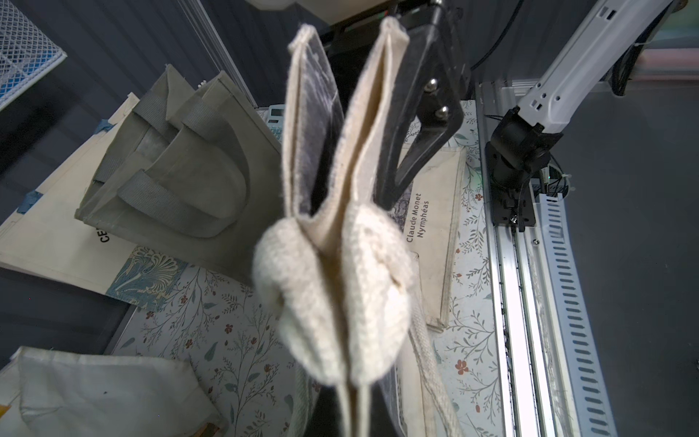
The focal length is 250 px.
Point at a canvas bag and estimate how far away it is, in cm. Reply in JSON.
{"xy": [185, 188], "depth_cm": 34.4}
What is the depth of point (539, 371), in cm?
35.5
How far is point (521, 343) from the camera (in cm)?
37.5
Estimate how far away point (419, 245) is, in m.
0.478
